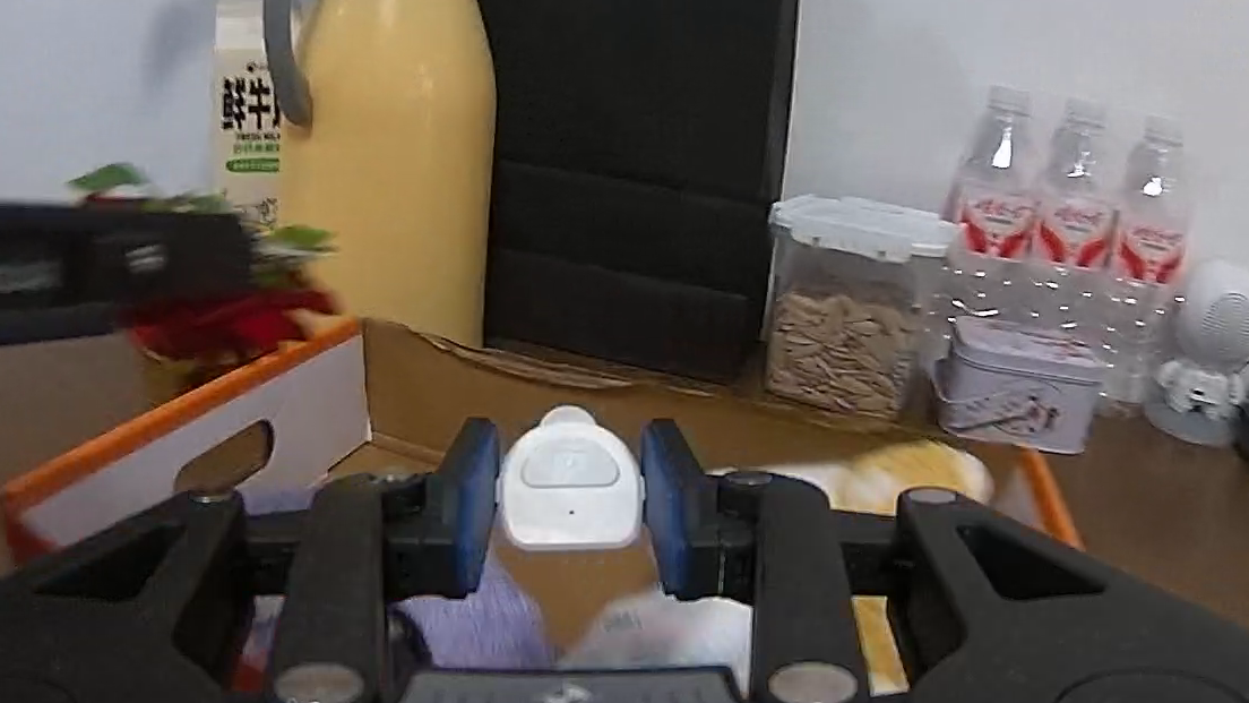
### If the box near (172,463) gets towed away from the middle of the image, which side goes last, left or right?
right

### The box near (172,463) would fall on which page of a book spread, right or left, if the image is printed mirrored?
right

